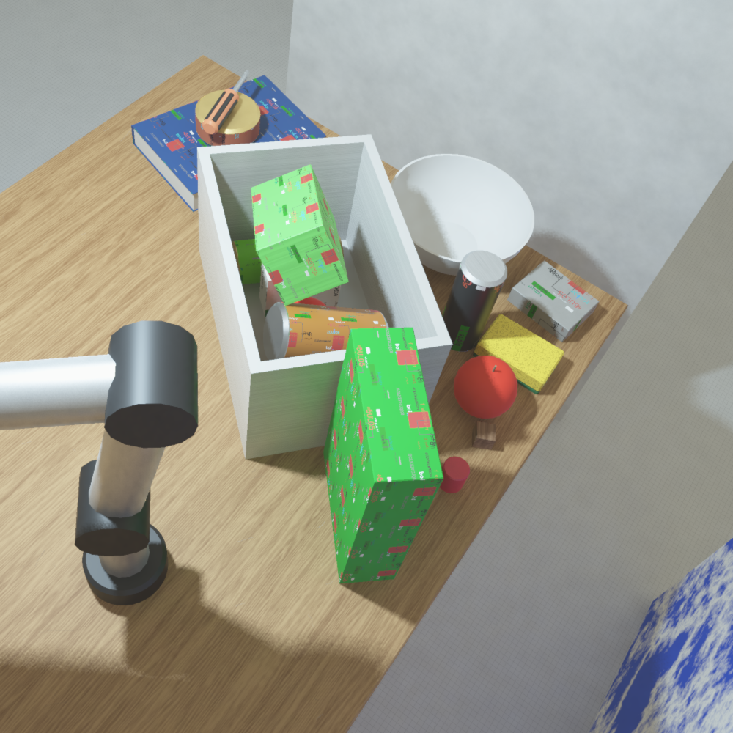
What's the z-distance of point (193, 144) from the camera? Measure in mm. Return JSON.
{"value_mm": 1143}
depth of point (225, 129)
Measure in mm. Return JSON.
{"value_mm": 1117}
how far away is the block at (484, 435) from the camera in this shot
Measure in mm. Return JSON.
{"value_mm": 970}
Between the box at (380, 454) and the block at (484, 435), what's the distance? Measure in mm. Return JSON.
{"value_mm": 299}
Is the camera more than 1500 millimeters away from the can at (313, 328)? Return JSON.
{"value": false}
Of the two, the box at (380, 454) and point (191, 388), which one is farther back? Return JSON.
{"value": "box at (380, 454)"}
Check: the screwdriver at (223, 108) nearer than 400 millimeters to camera? Return JSON.
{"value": false}
Say which is more distant from the camera: point (675, 289) or point (111, 586). Return JSON.
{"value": "point (675, 289)"}
